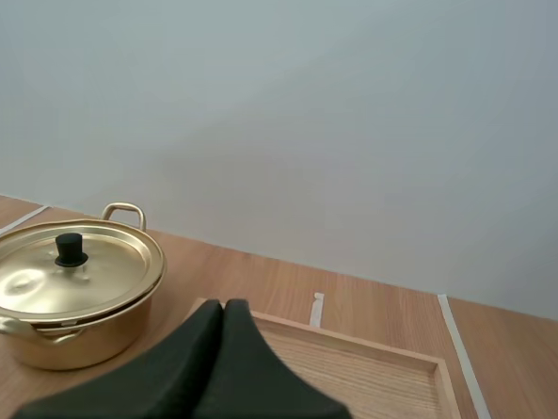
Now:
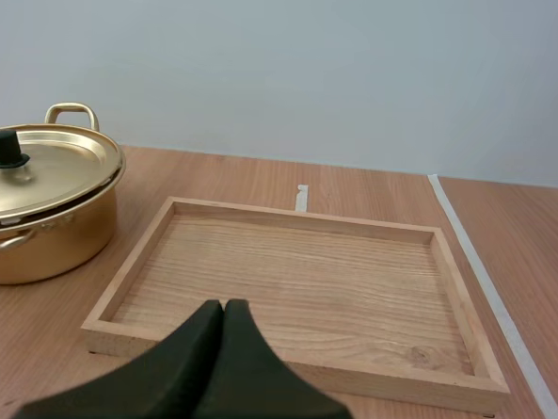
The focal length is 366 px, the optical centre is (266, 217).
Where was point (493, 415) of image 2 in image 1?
out of view
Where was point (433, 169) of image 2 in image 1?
[442, 290]
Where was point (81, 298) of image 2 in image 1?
hidden
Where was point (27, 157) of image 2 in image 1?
[86, 257]
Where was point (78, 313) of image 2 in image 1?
hidden
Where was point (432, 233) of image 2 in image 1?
[436, 365]
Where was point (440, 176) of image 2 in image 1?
[450, 297]
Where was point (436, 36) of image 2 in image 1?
[448, 179]
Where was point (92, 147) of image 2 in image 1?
[139, 247]
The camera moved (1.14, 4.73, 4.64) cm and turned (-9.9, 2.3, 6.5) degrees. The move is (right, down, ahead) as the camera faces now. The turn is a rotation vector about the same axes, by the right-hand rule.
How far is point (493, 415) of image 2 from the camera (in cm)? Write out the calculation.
In image 1: out of view, so can't triangulate
Estimated depth ~ 21.9 cm
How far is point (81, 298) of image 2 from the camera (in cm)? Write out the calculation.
In image 1: hidden, so can't triangulate
Estimated depth ~ 28.0 cm
